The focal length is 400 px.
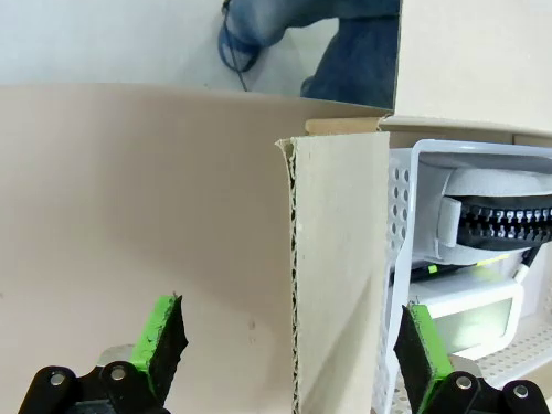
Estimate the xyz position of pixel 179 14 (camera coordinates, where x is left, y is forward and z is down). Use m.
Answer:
(0.266, 1.008, -0.537)

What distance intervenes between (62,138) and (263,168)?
14.0 cm

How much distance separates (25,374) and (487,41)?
385 millimetres

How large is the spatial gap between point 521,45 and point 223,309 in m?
0.271

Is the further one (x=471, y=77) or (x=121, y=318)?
(x=121, y=318)

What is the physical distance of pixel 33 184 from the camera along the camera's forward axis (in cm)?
23.3

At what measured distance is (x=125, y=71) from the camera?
0.991m

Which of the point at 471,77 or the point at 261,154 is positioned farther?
the point at 261,154

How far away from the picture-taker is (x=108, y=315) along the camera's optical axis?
0.869ft

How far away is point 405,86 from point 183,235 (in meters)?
0.175

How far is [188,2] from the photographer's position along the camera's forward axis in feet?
3.308

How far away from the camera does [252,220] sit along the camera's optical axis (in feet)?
0.939

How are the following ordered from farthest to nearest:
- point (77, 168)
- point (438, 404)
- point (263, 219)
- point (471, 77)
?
point (263, 219) → point (77, 168) → point (471, 77) → point (438, 404)

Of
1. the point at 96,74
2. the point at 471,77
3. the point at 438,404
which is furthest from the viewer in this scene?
the point at 96,74

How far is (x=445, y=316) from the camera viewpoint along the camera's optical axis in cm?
30.7

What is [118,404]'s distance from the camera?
0.272ft

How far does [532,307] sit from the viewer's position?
1.378 ft

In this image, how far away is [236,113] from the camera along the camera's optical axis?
0.882 feet

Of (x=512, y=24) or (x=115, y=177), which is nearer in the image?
(x=512, y=24)

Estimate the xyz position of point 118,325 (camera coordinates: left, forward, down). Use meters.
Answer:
(0.114, 0.268, 0.086)

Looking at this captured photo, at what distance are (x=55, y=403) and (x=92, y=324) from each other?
0.662 ft

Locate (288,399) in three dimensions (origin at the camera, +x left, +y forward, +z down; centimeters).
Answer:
(-1.2, 32.7, 17.0)

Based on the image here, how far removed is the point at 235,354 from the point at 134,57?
3.071ft
